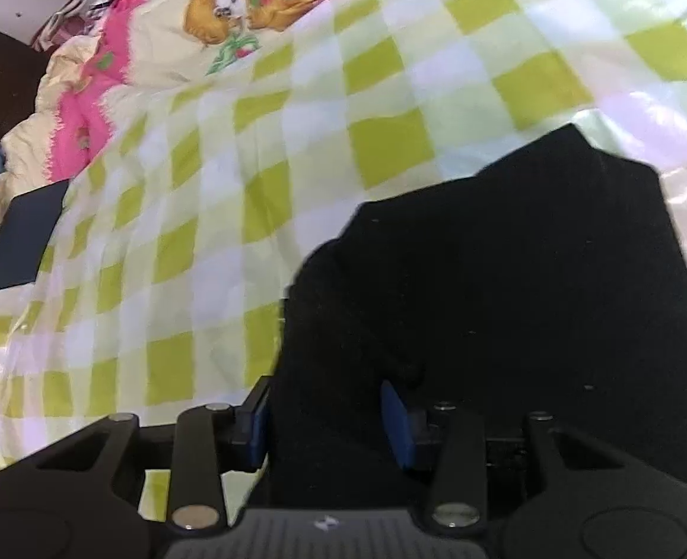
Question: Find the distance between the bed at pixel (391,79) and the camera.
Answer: 33.7 centimetres.

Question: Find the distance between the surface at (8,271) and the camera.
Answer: 59.2 centimetres.

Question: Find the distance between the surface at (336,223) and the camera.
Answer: 30.3 centimetres.

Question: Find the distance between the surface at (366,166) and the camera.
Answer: 30.2 centimetres.

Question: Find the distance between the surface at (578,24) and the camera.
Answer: 25.6 centimetres.

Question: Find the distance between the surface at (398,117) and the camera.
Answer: 30.7 centimetres.

